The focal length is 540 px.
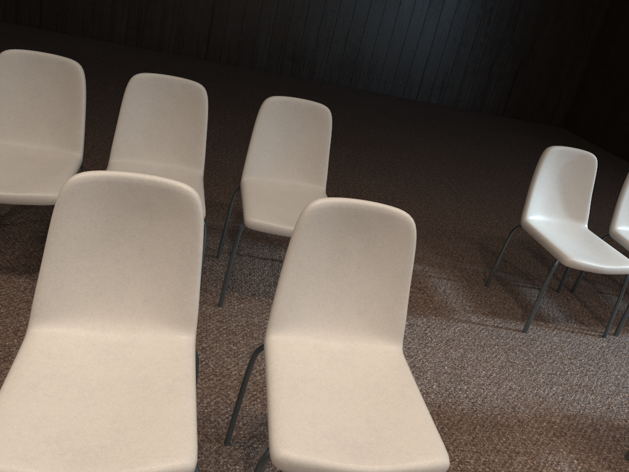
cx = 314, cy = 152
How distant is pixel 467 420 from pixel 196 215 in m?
1.43

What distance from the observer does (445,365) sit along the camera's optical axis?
7.89 ft

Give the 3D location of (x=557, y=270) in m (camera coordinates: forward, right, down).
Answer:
(3.61, 1.63, 0.79)

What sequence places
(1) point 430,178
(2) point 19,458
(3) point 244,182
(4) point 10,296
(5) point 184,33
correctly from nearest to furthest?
(2) point 19,458 → (4) point 10,296 → (3) point 244,182 → (1) point 430,178 → (5) point 184,33

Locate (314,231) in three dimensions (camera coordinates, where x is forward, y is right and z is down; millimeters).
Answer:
(1581, 1, 231)

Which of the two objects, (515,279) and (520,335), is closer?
(520,335)

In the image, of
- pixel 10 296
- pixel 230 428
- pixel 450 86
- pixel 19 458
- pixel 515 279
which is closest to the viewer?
pixel 19 458

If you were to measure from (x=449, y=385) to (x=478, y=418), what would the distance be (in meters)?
0.18

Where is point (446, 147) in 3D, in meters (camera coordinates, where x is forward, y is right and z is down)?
(5.98, 1.46, -0.06)

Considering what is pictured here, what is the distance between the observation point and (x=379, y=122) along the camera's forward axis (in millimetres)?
6378

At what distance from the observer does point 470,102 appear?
8.42 m

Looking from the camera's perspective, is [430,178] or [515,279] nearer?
[515,279]

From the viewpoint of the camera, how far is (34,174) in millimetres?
2246

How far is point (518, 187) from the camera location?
17.0ft

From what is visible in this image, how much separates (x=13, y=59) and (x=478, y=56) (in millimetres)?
7043

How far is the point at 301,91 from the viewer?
7.03 m

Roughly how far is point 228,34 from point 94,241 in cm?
631

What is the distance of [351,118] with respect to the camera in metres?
6.24

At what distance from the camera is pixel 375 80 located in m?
8.03

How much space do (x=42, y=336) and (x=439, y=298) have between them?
210 cm

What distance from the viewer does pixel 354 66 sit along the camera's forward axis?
7.90 meters

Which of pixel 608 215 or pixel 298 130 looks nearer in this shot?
pixel 298 130

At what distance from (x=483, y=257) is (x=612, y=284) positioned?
892mm
